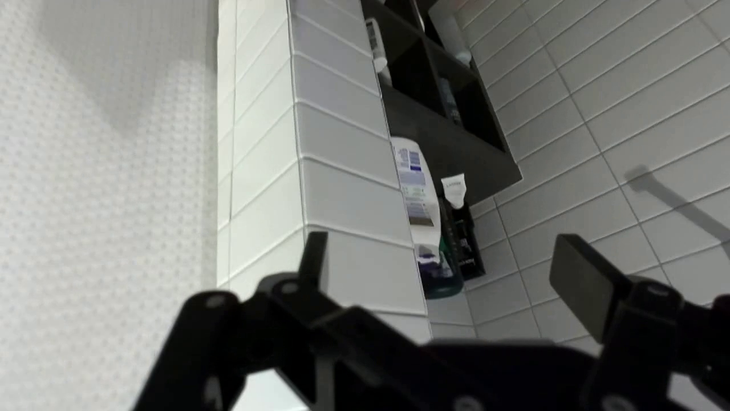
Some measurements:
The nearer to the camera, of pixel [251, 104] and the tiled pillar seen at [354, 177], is the tiled pillar seen at [354, 177].
